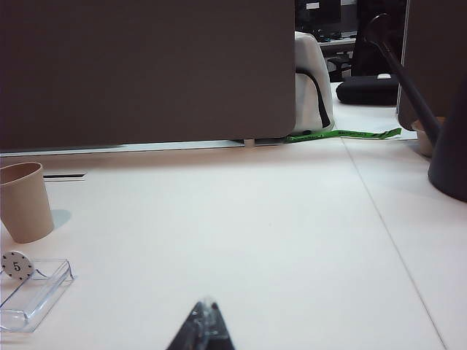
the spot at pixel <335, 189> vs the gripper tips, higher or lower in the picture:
higher
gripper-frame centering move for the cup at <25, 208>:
left by 0.27 m, down by 0.18 m
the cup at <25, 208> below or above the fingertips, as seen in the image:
above
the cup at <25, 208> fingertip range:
0.43 m
